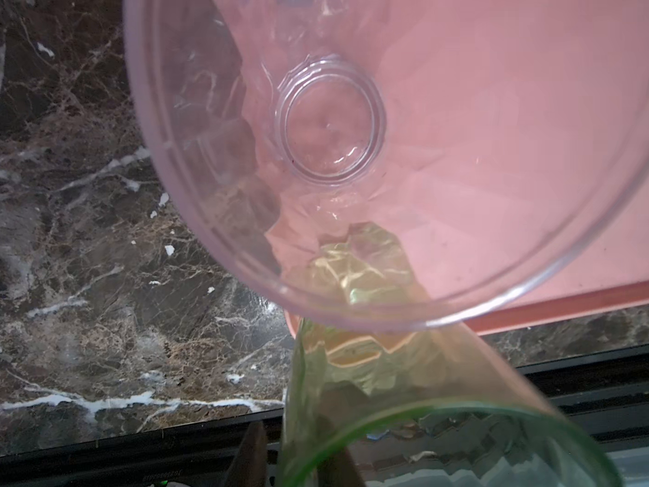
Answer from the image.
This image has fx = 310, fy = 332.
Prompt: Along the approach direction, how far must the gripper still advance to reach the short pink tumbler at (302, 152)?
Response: About 12.7 cm along the axis.

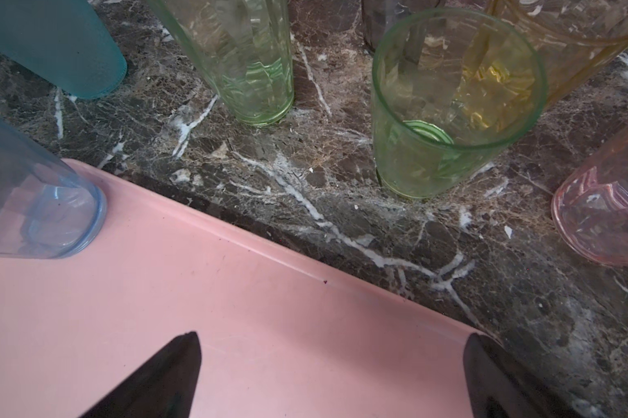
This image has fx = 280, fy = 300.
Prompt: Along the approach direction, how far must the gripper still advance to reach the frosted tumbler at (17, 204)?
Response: About 7.7 cm along the axis.

